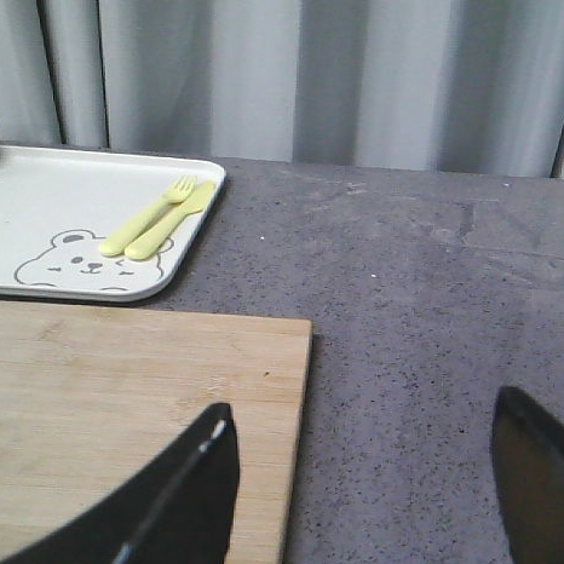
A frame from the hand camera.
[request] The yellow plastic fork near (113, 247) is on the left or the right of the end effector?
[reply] left
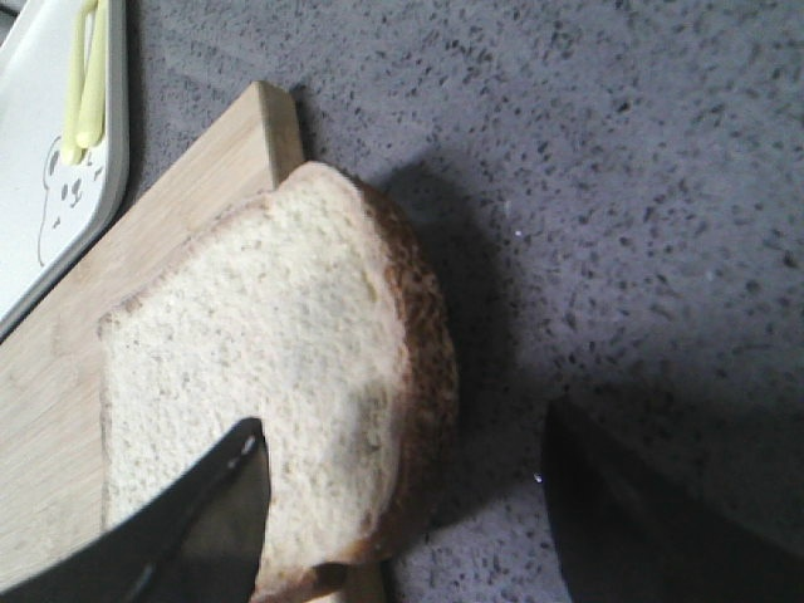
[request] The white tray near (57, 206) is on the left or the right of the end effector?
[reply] left
